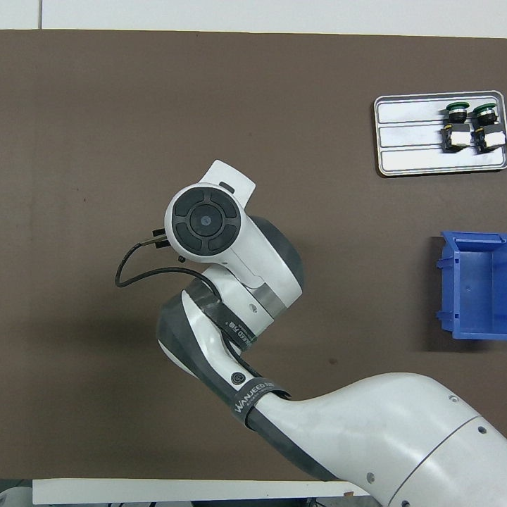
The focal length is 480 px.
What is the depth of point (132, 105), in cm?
87.8
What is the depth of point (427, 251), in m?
0.851
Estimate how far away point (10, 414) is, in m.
0.816
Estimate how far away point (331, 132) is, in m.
0.876
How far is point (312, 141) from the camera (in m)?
0.875
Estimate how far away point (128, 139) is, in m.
0.876
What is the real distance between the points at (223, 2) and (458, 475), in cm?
85.0
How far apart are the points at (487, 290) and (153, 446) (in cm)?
63.8
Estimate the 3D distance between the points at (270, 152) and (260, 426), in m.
0.551
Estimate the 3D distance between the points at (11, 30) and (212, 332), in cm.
73.8
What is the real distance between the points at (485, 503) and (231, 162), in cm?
66.1
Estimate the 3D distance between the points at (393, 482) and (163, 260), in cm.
57.0
